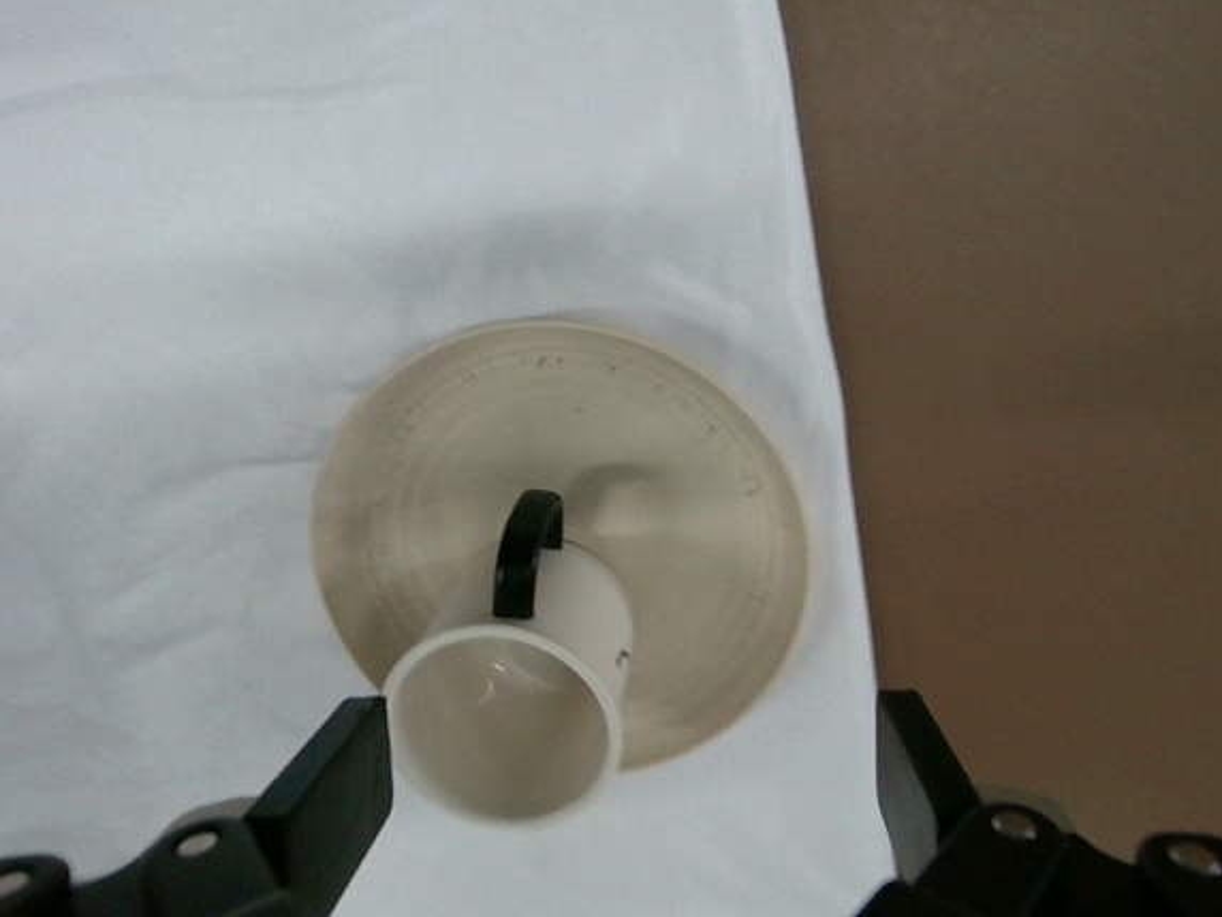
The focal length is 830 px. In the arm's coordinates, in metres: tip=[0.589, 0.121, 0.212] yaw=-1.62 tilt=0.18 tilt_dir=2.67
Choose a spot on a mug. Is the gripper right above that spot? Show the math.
Mug: pixel (513, 721)
Where the gripper would land: (694, 407)
Offset right in the picture ~ -0.091 m
Offset up in the picture ~ -0.161 m
Picture right, in the arm's axes = (cos(yaw), sin(yaw)) = (cos(-1.62), sin(-1.62)) = (-0.049, -0.999)
Picture up, in the arm's axes = (-sin(yaw), cos(yaw)) = (0.999, -0.049)
Move = offset right * picture right + offset up * picture up = -0.091 * (-0.049, -0.999) + (-0.161) * (0.999, -0.049) = (-0.156, 0.099) m
Target = tip + move = (0.589, 0.121) + (-0.156, 0.099) = (0.433, 0.220) m
Length of the move = sqrt((-0.156)**2 + 0.099**2) = 0.185 m
Lined up (within 0.02 m)? 0.185 >= 0.02, so no
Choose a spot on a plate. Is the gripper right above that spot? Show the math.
Plate: pixel (674, 458)
Where the gripper would land: (694, 407)
Offset right in the picture ~ -0.010 m
Offset up in the picture ~ -0.026 m
Picture right, in the arm's axes = (cos(yaw), sin(yaw)) = (cos(-1.62), sin(-1.62)) = (-0.049, -0.999)
Picture up, in the arm's axes = (-sin(yaw), cos(yaw)) = (0.999, -0.049)
Move = offset right * picture right + offset up * picture up = -0.010 * (-0.049, -0.999) + (-0.026) * (0.999, -0.049) = (-0.025, 0.011) m
Target = tip + move = (0.589, 0.121) + (-0.025, 0.011) = (0.564, 0.132) m
Length of the move = sqrt((-0.025)**2 + 0.011**2) = 0.027 m
Lined up (within 0.02 m)? 0.027 >= 0.02, so no
